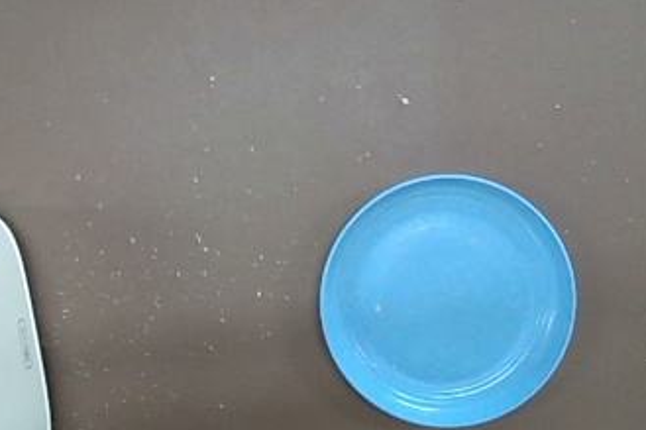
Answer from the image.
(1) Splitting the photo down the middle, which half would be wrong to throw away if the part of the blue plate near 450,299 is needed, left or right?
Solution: Right.
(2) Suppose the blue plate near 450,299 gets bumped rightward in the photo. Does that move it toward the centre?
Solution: No.
